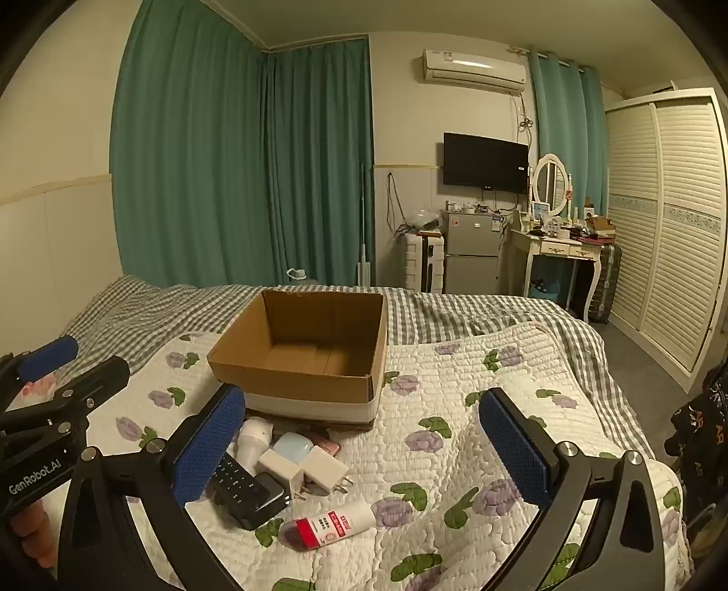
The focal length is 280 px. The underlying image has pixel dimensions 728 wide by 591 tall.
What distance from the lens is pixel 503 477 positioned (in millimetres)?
196

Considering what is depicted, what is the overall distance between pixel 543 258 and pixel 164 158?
265.3 centimetres

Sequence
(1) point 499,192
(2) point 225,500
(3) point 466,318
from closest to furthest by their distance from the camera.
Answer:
(2) point 225,500
(3) point 466,318
(1) point 499,192

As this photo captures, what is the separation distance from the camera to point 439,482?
267mm

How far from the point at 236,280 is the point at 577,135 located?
305.4cm

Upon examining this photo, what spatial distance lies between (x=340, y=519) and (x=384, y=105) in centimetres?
247.4

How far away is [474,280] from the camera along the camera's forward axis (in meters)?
1.907

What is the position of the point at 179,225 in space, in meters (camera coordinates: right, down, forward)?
(-0.985, -0.426, 1.219)

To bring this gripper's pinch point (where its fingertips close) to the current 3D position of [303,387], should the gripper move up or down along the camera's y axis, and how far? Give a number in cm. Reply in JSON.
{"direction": "down", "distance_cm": 5.7}

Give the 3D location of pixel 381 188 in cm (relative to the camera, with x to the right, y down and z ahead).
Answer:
(14.2, -94.1, 211.9)

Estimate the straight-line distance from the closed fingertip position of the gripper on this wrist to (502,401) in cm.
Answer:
6.3

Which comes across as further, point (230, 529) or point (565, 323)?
point (565, 323)

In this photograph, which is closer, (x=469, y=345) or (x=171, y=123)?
(x=469, y=345)

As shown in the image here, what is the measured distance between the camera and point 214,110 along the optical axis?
1.274 meters

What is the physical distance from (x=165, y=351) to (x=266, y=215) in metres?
2.051

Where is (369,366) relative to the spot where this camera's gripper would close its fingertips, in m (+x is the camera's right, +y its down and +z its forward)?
(0.008, 0.063, 0.324)

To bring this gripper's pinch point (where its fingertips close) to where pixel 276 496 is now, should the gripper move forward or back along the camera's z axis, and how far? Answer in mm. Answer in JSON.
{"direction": "forward", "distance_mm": 111}

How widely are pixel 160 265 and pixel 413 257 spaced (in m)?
1.541

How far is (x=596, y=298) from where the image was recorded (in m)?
1.746

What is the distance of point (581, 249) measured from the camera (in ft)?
5.280

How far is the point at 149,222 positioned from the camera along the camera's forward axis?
39.40 inches

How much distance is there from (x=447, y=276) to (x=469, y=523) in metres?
1.846

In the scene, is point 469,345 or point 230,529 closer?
point 230,529

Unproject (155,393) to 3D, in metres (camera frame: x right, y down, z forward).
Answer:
(-0.341, 0.143, 0.350)

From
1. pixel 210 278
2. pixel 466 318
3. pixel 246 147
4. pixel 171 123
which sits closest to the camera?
pixel 466 318

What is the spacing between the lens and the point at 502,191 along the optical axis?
1943 millimetres

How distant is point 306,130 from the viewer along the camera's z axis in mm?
2019
